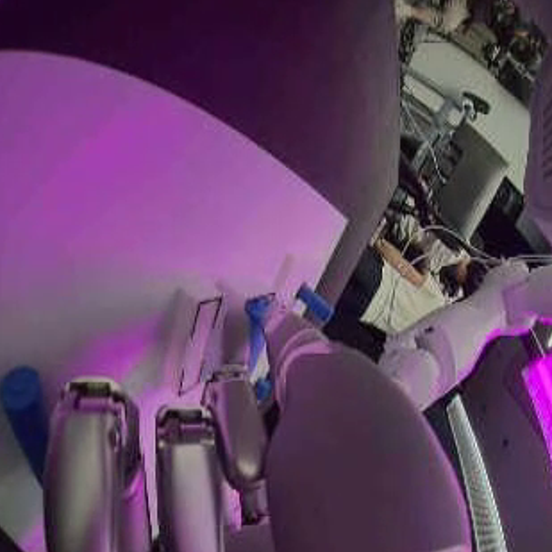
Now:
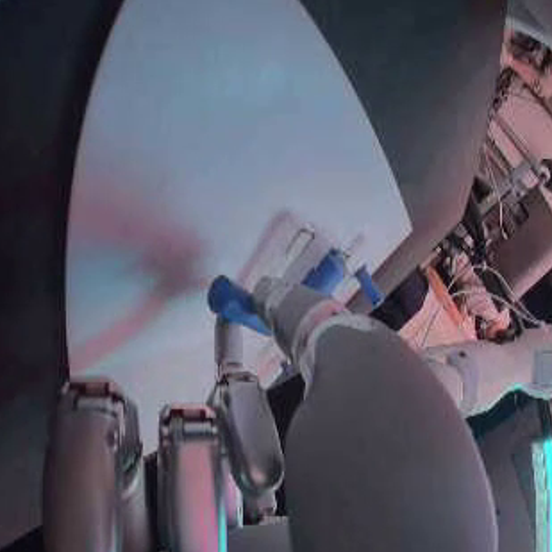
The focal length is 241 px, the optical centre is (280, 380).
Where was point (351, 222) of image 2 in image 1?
[272, 252]
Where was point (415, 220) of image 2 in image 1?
[349, 210]
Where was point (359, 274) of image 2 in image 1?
[301, 294]
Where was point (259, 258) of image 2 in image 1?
[172, 349]
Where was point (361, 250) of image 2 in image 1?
[293, 272]
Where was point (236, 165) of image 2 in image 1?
[90, 286]
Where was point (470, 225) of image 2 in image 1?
[408, 186]
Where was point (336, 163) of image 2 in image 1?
[225, 204]
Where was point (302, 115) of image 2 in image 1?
[150, 179]
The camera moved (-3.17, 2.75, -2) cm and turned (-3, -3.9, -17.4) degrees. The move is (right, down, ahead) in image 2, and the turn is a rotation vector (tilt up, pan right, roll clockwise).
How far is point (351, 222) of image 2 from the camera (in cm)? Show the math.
In image 1: (272, 252)
Lens distortion: too large to triangulate
Estimated depth: about 18.9 cm
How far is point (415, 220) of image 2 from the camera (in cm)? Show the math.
In image 1: (349, 210)
Lens distortion: too large to triangulate
Estimated depth: about 29.2 cm
